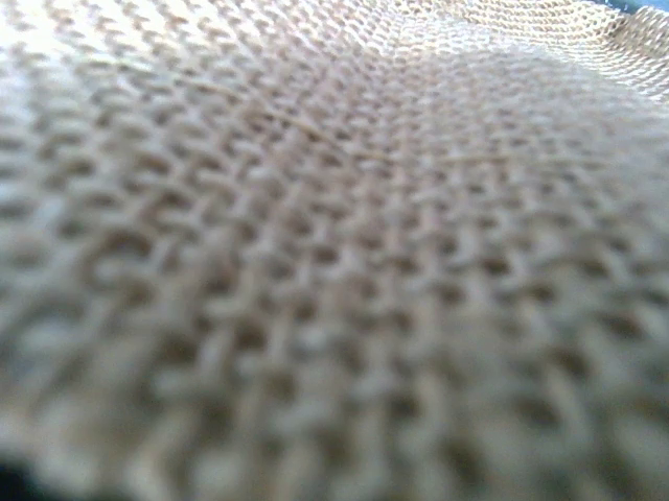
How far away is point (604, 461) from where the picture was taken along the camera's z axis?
0.029m
